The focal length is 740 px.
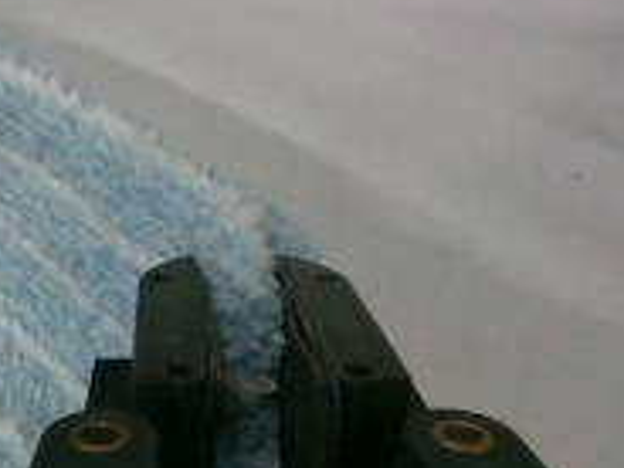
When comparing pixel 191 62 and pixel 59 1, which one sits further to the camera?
pixel 59 1

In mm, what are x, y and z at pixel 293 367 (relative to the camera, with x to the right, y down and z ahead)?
(-2, 16, 87)

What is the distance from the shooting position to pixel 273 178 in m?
0.147

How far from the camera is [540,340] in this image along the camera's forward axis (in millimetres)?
119

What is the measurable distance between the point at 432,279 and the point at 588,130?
36mm

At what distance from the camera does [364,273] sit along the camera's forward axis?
132 millimetres

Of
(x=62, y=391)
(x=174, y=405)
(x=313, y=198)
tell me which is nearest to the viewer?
(x=174, y=405)

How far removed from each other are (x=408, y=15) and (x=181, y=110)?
0.051 m

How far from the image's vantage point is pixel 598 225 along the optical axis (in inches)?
4.97

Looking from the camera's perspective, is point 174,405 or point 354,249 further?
point 354,249

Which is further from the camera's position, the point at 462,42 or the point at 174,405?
the point at 462,42

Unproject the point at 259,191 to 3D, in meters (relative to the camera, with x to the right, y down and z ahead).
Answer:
(-0.011, -0.008, 0.147)

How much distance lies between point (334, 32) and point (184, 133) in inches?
1.50

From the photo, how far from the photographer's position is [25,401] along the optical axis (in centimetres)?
11.7

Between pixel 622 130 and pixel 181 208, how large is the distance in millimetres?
74

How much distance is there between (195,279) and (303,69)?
7.5 centimetres

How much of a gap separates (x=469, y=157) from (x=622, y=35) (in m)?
0.034

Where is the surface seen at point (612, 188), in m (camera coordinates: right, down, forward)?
(0.047, -0.007, 0.129)

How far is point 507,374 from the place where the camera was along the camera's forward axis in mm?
118

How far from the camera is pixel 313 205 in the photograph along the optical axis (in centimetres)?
14.2

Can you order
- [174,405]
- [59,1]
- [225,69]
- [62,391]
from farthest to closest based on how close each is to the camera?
[59,1], [225,69], [62,391], [174,405]

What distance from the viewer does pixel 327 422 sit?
0.245 ft

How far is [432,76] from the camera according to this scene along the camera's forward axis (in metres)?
0.149
